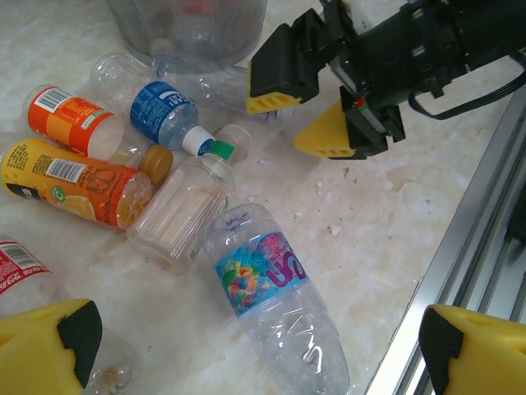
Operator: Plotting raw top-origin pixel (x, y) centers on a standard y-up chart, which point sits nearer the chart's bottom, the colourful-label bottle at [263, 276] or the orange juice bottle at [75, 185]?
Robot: The orange juice bottle.
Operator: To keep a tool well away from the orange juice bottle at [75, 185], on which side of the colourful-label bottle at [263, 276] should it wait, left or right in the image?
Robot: Right.
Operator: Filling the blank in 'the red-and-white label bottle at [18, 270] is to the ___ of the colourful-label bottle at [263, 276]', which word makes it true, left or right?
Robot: Left.
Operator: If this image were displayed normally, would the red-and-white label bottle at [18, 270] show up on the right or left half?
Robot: Left.
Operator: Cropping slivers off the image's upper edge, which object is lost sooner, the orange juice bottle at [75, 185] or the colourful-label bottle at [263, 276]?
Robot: The orange juice bottle.
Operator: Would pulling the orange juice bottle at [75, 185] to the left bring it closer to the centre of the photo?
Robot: No.
